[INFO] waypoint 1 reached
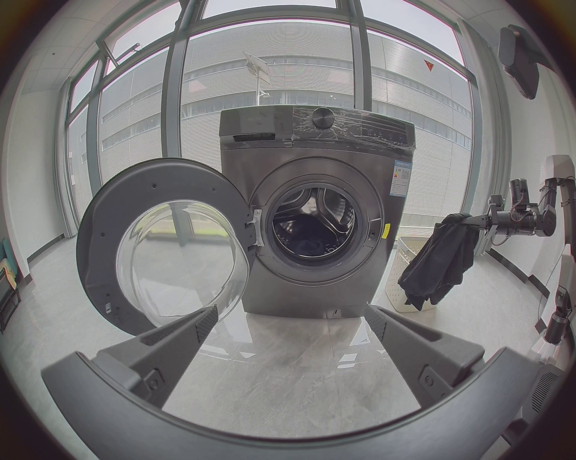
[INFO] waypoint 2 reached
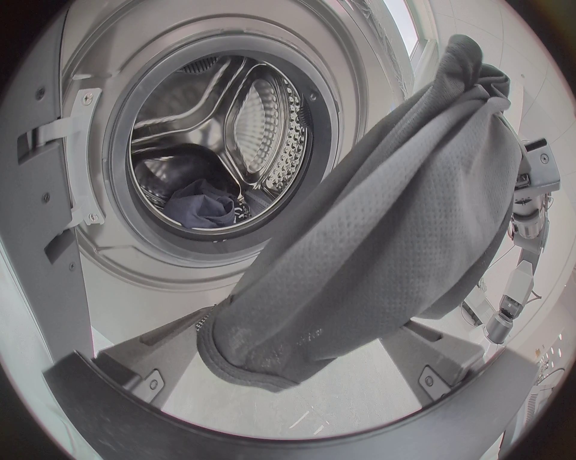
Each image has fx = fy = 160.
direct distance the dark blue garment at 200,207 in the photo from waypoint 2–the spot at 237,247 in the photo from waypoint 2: 10.9 cm
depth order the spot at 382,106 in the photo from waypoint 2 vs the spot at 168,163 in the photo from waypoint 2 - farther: The spot at 168,163 in the photo from waypoint 2
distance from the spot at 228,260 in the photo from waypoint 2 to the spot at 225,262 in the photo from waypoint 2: 0.8 cm
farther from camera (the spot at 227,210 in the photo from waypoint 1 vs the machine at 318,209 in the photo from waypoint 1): The machine at 318,209 in the photo from waypoint 1
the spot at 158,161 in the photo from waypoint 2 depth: 30.9 cm
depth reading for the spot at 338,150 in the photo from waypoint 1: 38.6 cm
